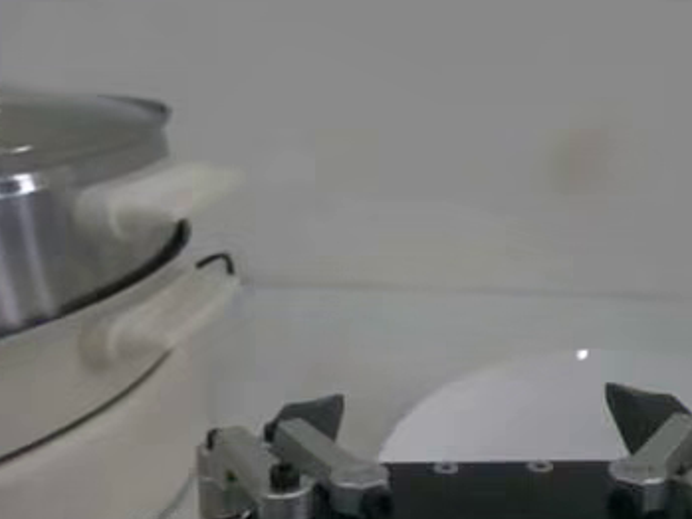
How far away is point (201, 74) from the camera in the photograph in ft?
2.061

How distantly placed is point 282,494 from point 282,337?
45.2 centimetres

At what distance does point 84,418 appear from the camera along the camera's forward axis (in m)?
0.336

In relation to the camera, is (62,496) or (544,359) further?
(544,359)

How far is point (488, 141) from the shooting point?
0.602 m

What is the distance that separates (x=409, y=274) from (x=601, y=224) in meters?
0.199

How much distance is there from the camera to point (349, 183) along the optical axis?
64.3 centimetres

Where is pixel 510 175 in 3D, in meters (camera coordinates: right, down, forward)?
(0.158, -0.081, 0.610)

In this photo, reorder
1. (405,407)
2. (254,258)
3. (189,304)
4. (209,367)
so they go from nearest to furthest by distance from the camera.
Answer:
(189,304) → (405,407) → (209,367) → (254,258)

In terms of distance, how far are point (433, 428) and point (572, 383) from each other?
0.118 m

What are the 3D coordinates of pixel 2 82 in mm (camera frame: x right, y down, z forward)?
(-323, -170, 675)

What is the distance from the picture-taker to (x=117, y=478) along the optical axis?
35.6 cm

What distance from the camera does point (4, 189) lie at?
27.8 cm

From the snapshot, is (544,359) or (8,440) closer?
(8,440)

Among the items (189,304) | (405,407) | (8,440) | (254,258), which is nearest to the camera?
(8,440)

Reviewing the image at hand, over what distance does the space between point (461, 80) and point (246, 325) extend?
299 mm

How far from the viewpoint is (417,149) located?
61.7cm

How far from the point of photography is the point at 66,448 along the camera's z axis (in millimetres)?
327

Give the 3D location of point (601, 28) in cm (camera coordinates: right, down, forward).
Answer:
(22.5, -20.4, 54.6)

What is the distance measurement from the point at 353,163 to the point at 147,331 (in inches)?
13.91

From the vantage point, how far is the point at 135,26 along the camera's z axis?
0.622 m

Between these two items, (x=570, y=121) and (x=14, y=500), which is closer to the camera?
(x=14, y=500)

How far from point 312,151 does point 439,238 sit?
15.0 cm
